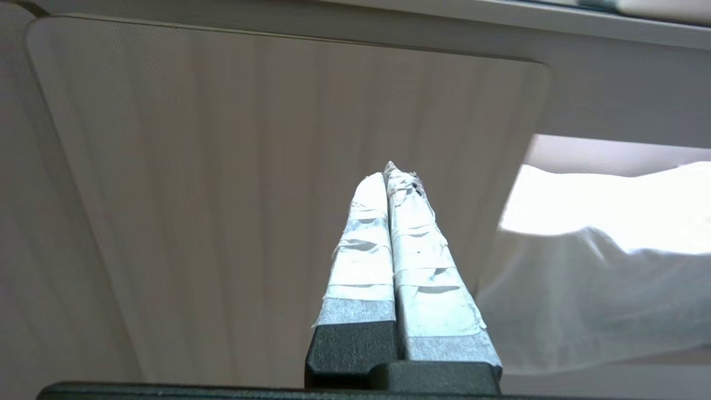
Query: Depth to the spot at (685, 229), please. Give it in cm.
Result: 60.4
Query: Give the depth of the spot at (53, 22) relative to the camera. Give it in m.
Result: 0.276
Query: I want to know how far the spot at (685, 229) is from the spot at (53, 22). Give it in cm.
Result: 88.7
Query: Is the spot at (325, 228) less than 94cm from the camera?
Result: Yes.
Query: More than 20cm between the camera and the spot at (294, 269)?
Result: Yes.
